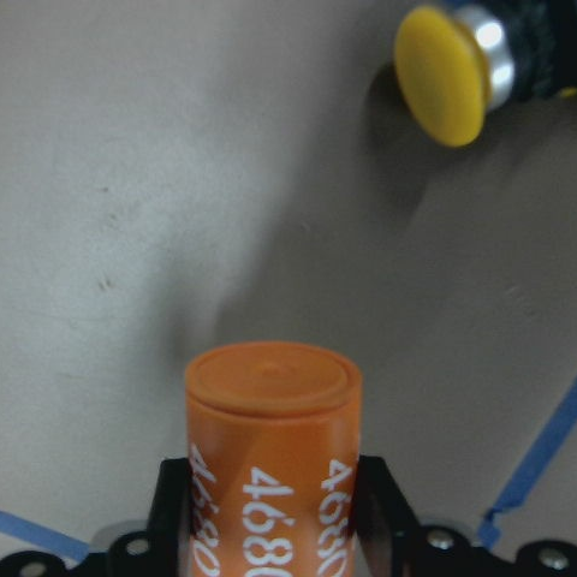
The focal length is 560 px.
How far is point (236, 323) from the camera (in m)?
0.20
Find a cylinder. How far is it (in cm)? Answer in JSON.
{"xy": [273, 408], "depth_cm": 12.9}
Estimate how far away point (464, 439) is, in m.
0.21
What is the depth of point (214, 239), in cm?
19.1
